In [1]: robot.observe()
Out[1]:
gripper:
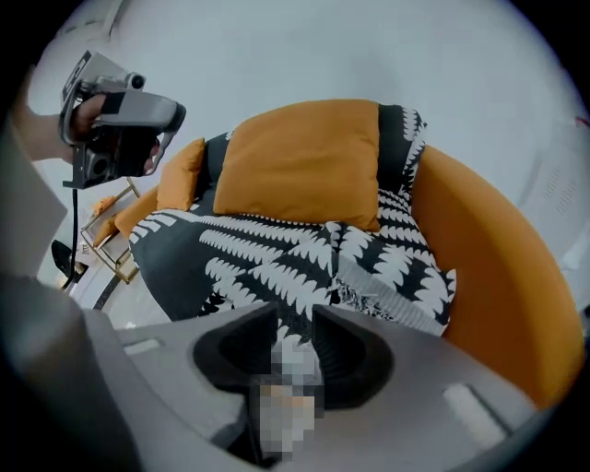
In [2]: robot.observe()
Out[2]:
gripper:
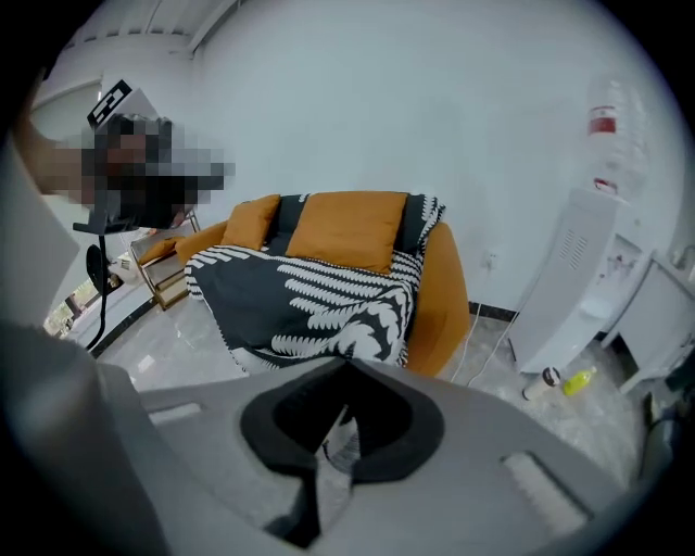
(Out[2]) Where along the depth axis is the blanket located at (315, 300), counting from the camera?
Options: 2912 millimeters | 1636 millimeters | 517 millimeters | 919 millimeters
517 millimeters
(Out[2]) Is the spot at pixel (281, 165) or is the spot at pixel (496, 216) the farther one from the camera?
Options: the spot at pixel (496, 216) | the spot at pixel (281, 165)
the spot at pixel (281, 165)
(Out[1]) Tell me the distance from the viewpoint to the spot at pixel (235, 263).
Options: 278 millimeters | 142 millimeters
278 millimeters
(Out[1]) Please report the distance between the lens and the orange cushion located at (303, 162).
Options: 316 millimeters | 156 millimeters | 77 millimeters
316 millimeters
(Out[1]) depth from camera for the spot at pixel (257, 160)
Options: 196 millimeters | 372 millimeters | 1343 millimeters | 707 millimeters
372 millimeters
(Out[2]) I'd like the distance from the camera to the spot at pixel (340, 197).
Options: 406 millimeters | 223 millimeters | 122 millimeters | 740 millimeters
740 millimeters
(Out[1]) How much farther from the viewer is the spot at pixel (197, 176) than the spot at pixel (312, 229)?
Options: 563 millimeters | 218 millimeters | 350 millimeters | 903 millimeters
350 millimeters
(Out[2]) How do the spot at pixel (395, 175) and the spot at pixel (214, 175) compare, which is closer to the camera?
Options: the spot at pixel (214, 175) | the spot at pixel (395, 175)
the spot at pixel (395, 175)
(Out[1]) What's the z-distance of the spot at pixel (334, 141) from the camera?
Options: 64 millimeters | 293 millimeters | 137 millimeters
293 millimeters
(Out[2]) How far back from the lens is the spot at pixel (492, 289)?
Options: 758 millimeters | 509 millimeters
758 millimeters
